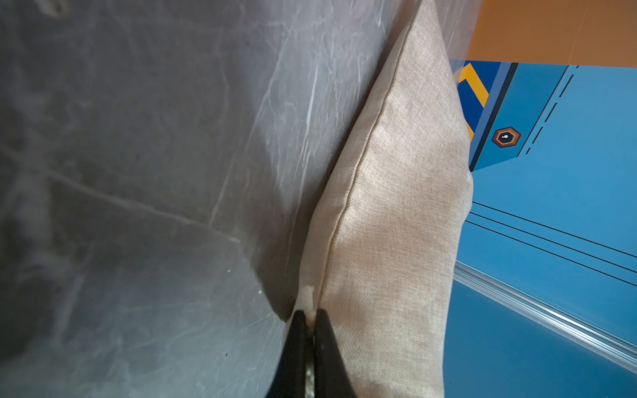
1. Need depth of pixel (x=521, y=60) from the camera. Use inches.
about 15.5in
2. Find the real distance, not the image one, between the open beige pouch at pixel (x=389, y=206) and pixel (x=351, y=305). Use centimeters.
about 6.2cm
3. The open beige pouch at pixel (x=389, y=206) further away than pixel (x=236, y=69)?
yes
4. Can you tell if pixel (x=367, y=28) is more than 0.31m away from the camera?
no
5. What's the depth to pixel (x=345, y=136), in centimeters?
about 15.7cm
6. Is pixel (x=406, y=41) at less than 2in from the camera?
no
